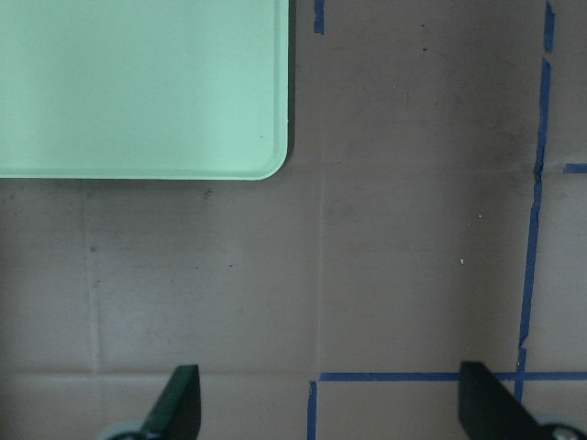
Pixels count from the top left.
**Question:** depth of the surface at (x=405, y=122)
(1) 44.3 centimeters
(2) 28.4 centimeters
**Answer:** 1

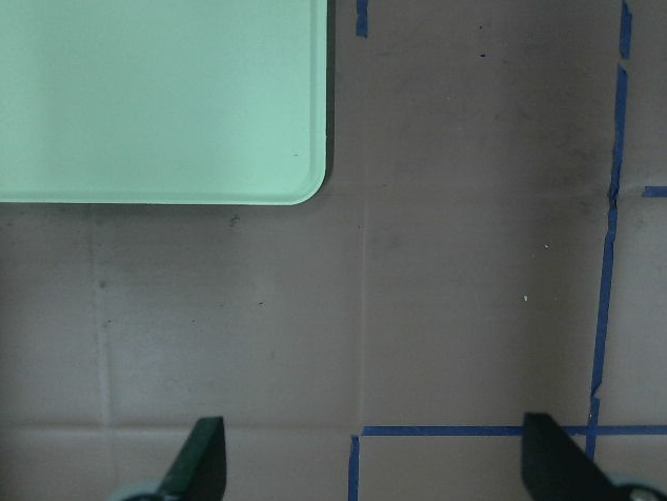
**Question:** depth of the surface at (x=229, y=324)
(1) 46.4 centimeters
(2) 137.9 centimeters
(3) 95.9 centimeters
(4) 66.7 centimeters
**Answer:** 1

